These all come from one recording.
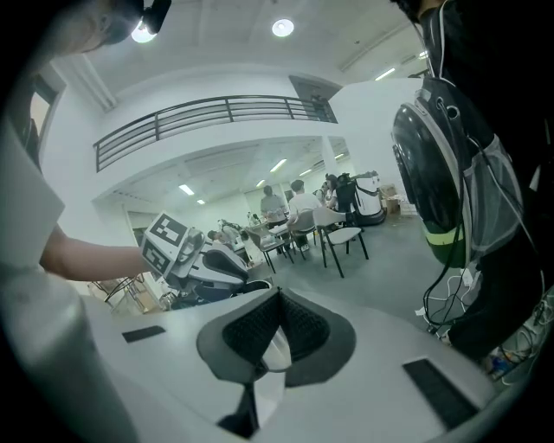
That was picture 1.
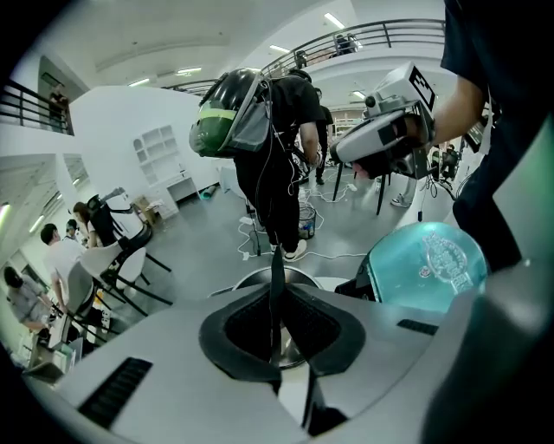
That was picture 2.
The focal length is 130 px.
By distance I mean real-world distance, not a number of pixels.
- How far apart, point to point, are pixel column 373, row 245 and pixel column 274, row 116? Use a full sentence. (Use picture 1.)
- Pixel column 373, row 245 and pixel column 274, row 116 sit about 11.4 ft from each other.
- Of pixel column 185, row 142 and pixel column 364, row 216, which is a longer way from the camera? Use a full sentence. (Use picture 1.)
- Of the two, pixel column 185, row 142 and pixel column 364, row 216, the farther is pixel column 364, row 216.
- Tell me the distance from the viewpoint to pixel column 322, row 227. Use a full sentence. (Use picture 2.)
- Pixel column 322, row 227 has a depth from the camera of 4.9 ft.
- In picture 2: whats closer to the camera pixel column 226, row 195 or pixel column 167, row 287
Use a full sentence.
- Out of pixel column 226, row 195 and pixel column 167, row 287, closest to the camera is pixel column 167, row 287.
